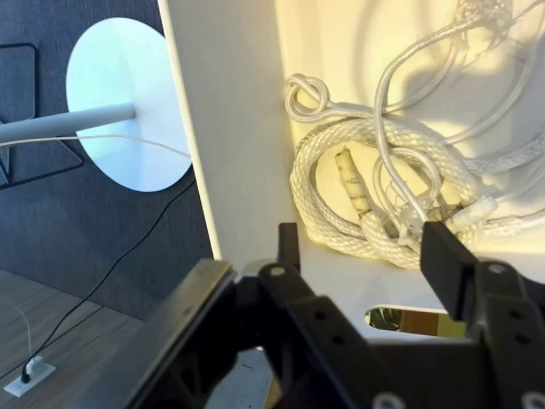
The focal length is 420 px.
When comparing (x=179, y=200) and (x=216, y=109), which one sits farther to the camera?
(x=179, y=200)

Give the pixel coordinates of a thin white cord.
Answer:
(381, 113)

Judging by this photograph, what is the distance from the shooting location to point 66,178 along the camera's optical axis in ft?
5.466

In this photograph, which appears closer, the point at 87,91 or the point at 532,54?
the point at 532,54

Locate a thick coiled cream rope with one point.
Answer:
[302, 188]

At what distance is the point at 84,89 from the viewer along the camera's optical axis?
144.8cm

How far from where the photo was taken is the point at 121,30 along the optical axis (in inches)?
51.20

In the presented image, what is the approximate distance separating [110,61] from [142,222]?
56.2 cm

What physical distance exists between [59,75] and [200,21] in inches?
56.61

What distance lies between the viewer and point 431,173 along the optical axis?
359 millimetres

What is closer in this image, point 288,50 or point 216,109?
point 216,109

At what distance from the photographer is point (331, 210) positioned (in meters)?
0.414

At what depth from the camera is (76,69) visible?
1436 mm

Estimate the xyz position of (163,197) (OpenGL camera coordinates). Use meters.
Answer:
(-0.377, 0.023, -1.465)

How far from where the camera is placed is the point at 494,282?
0.369ft

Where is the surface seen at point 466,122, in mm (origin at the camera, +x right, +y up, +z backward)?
(164, 69, -345)

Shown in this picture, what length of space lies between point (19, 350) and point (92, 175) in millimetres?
710

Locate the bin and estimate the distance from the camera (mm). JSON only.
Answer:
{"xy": [234, 113], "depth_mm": 317}

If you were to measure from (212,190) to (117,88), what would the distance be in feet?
4.071

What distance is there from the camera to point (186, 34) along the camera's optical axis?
0.265 m
